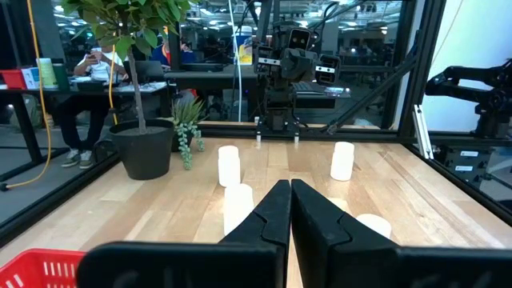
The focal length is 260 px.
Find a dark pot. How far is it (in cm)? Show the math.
Pixel: (142, 149)
Opposite edges: (119, 151), (170, 148)
Apparent size = √((170 − 119)² + (151 − 148)²) = 51 px
Physical size ≈ 9.1 cm
Distance from the camera = focal length × physical size / apparent size = 260 × 9.1 / 51 = 46.4 cm
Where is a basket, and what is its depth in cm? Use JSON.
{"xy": [42, 268], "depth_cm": 24.9}
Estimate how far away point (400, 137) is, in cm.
71.3
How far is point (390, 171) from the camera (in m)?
0.551
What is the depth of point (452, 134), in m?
0.732
